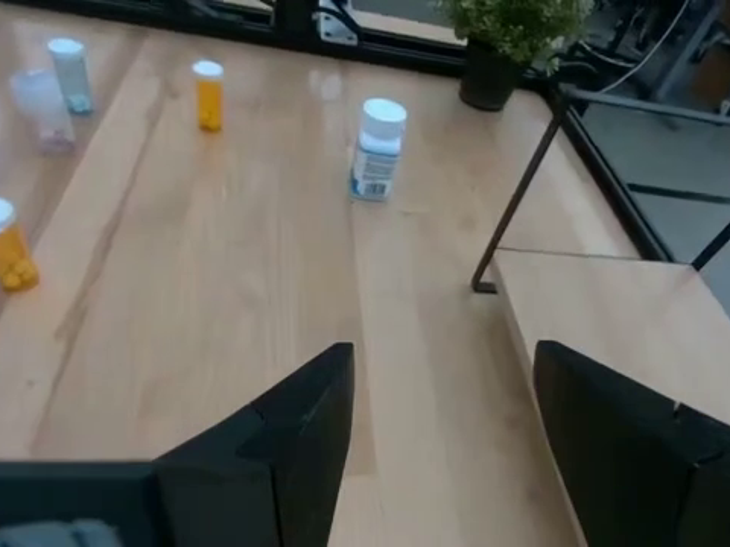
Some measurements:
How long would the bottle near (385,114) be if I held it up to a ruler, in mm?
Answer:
The span of the bottle near (385,114) along its longest direction is 91 mm.
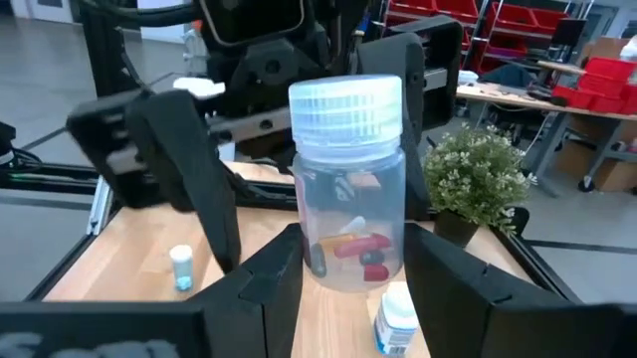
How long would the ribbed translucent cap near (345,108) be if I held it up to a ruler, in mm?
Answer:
The span of the ribbed translucent cap near (345,108) along its longest direction is 28 mm.
